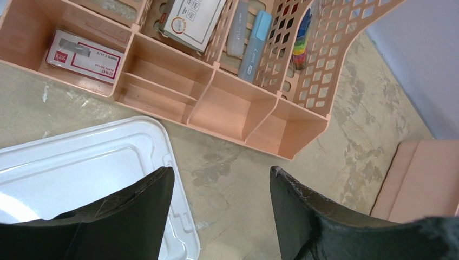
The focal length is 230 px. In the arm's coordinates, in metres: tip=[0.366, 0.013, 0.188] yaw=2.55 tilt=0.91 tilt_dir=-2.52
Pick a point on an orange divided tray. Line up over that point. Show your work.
Orange divided tray: pixel (159, 62)
Going straight down, the gripper lands at: (173, 151)
Error right in the picture ~ -0.020 m
Error up in the picture ~ 0.105 m
Picture right, in the arm's axes = (cos(yaw), sin(yaw)) = (cos(2.55), sin(2.55)) = (-0.830, 0.558)
Picture up, in the arm's axes = (-sin(yaw), cos(yaw)) = (-0.558, -0.830)
Move = error right * picture right + error up * picture up = -0.020 * (-0.830, 0.558) + 0.105 * (-0.558, -0.830) = (-0.042, -0.098) m
Goal = tip + move = (0.366, 0.013) + (-0.042, -0.098) = (0.324, -0.085) m
Length of the move = sqrt((-0.042)**2 + (-0.098)**2) = 0.107 m
Lined up before the move (within 0.02 m)? 0.107 >= 0.02, so no
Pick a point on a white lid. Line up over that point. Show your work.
White lid: pixel (63, 170)
Going straight down, the gripper lands at: (173, 151)
Error right in the picture ~ -0.118 m
Error up in the picture ~ -0.017 m
Picture right, in the arm's axes = (cos(yaw), sin(yaw)) = (cos(2.55), sin(2.55)) = (-0.830, 0.558)
Picture up, in the arm's axes = (-sin(yaw), cos(yaw)) = (-0.558, -0.830)
Move = error right * picture right + error up * picture up = -0.118 * (-0.830, 0.558) + (-0.017) * (-0.558, -0.830) = (0.107, -0.052) m
Goal = tip + move = (0.366, 0.013) + (0.107, -0.052) = (0.473, -0.039) m
Length of the move = sqrt(0.107**2 + (-0.052)**2) = 0.119 m
Lined up before the move (within 0.02 m)? 0.119 >= 0.02, so no
